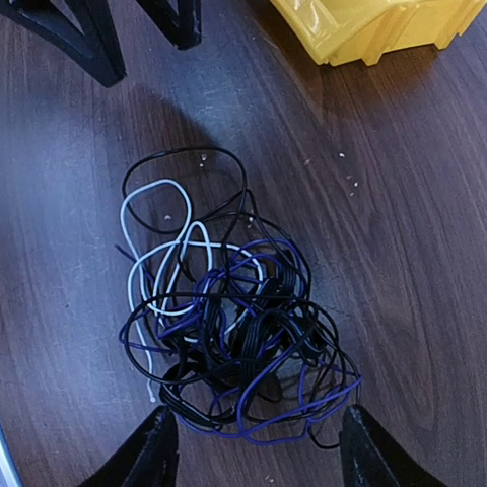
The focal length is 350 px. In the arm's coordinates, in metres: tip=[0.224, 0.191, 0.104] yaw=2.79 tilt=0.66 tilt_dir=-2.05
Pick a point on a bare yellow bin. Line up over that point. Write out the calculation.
Bare yellow bin: at (340, 30)
Going straight down, the gripper lands at: (244, 384)
Gap right in the picture ~ 0.060 m
Gap up in the picture ~ 0.203 m
Picture right, in the arm's axes = (cos(yaw), sin(yaw)) = (cos(2.79), sin(2.79)) = (-0.939, 0.344)
Picture up, in the arm's axes = (-sin(yaw), cos(yaw)) = (-0.344, -0.939)
Move = gap right * picture right + gap up * picture up = 0.060 * (-0.939, 0.344) + 0.203 * (-0.344, -0.939) = (-0.126, -0.170) m
Target = tip + move = (0.224, 0.191) + (-0.126, -0.170) = (0.098, 0.021) m
Distance to move = sqrt((-0.126)**2 + (-0.170)**2) = 0.212 m
Lined up already (within 0.02 m)? 0.212 >= 0.02, so no
